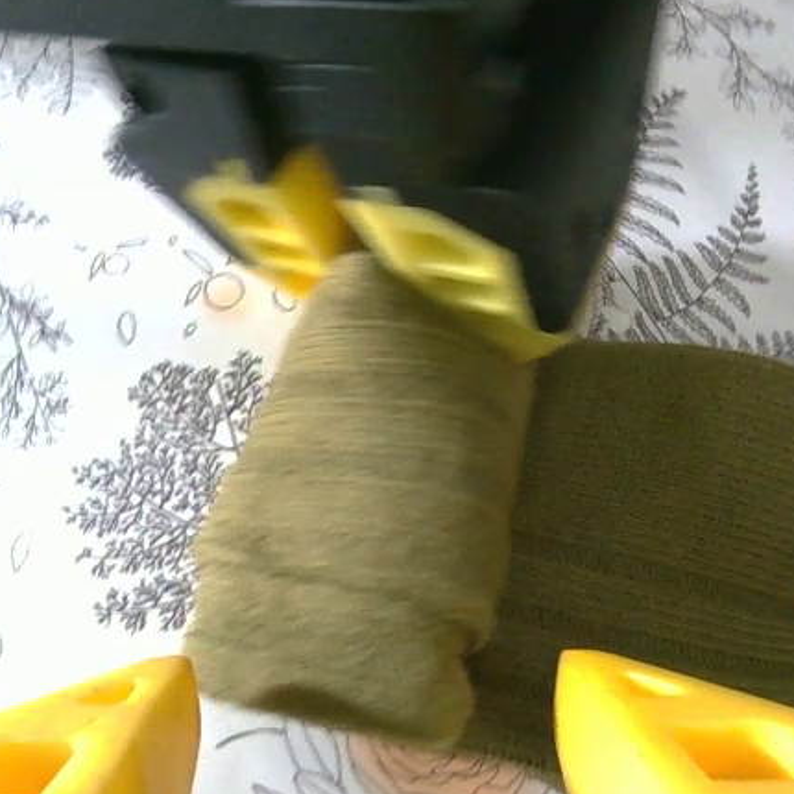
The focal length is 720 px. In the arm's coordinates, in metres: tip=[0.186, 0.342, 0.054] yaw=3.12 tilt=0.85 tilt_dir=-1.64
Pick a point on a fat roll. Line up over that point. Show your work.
Fat roll: pixel (364, 510)
Going straight down, the gripper lands at: (377, 692)
Error right in the image ≈ -0.001 m
Error up in the image ≈ 0.023 m
Image right, in the arm's axes = (cos(yaw), sin(yaw)) = (cos(3.12), sin(3.12)) = (-1.000, 0.022)
Image up, in the arm's axes = (-sin(yaw), cos(yaw)) = (-0.022, -1.000)
Move = error right · image right + error up · image up = -0.001 · (-1.000, 0.022) + 0.023 · (-0.022, -1.000) = (0.000, -0.023) m
Goal = tip + move = (0.186, 0.342) + (0.000, -0.023) = (0.186, 0.319) m
Length of the move = √(0.000² + (-0.023)²) = 0.023 m
Lined up already (within 0.02 m)? 0.023 ≥ 0.02, so no
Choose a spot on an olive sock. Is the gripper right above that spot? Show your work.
Olive sock: pixel (660, 510)
Going straight down, the gripper lands at: (377, 692)
Error right in the image ≈ 0.055 m
Error up in the image ≈ 0.032 m
Image right, in the arm's axes = (cos(yaw), sin(yaw)) = (cos(3.12), sin(3.12)) = (-1.000, 0.022)
Image up, in the arm's axes = (-sin(yaw), cos(yaw)) = (-0.022, -1.000)
Move = error right · image right + error up · image up = 0.055 · (-1.000, 0.022) + 0.032 · (-0.022, -1.000) = (-0.056, -0.031) m
Goal = tip + move = (0.186, 0.342) + (-0.056, -0.031) = (0.130, 0.311) m
Length of the move = √((-0.056)² + (-0.031)²) = 0.064 m
Lined up (within 0.02 m)? 0.064 ≥ 0.02, so no
